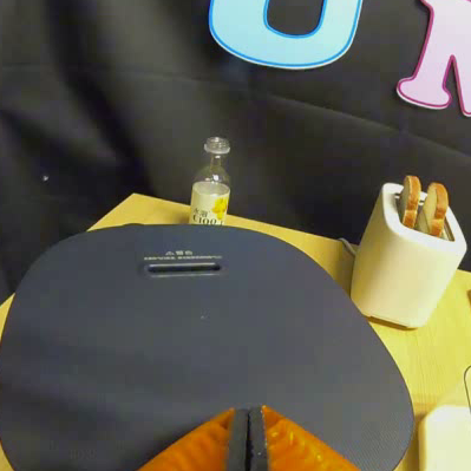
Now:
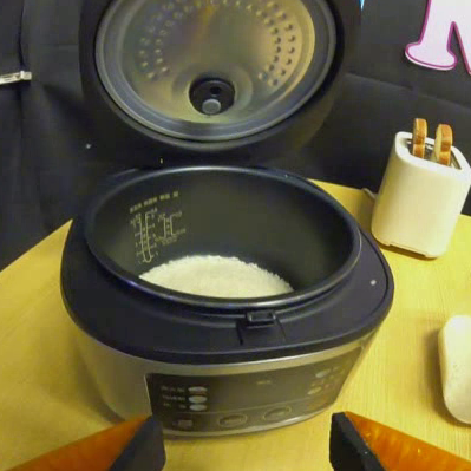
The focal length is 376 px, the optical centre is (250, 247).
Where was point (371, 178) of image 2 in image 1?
[349, 227]
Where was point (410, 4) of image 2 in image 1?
[407, 32]
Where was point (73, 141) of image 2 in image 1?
[29, 173]
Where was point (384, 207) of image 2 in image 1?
[367, 272]
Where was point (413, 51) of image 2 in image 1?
[406, 87]
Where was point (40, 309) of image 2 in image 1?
hidden
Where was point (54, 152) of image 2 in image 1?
[9, 185]
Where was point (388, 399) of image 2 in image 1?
out of view
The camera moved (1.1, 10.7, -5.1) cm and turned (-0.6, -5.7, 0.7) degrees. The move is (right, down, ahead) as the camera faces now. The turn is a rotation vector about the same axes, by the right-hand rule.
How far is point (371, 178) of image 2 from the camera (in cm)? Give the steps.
In image 1: (349, 227)
Lens distortion: too large to triangulate
Estimated depth ≈ 78.8 cm
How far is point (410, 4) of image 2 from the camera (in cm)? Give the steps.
In image 1: (407, 32)
Lens distortion: too large to triangulate
Estimated depth ≈ 56.7 cm
